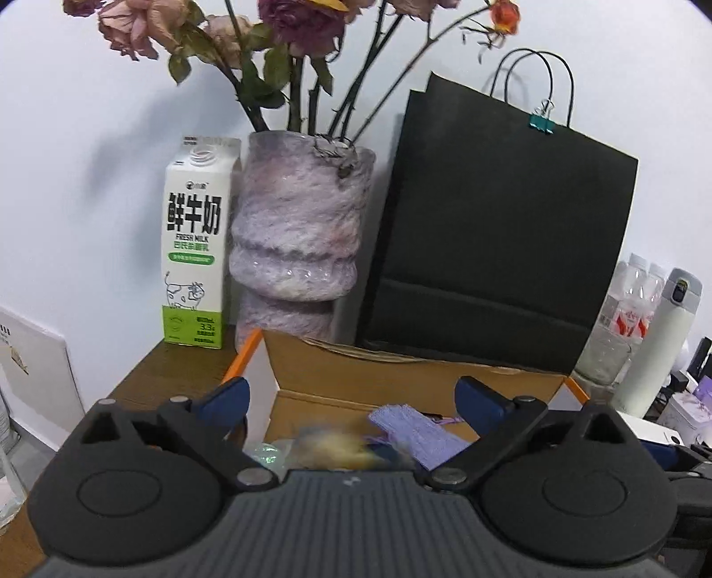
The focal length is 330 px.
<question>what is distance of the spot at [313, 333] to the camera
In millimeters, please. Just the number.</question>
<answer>340</answer>
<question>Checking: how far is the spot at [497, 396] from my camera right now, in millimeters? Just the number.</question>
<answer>110</answer>
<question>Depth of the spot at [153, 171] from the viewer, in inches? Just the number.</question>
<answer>15.1</answer>
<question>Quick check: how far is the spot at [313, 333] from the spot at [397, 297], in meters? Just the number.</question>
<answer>0.095</answer>
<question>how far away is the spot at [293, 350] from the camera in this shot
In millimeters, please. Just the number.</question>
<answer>297</answer>
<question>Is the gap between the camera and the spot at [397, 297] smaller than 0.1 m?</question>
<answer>No</answer>
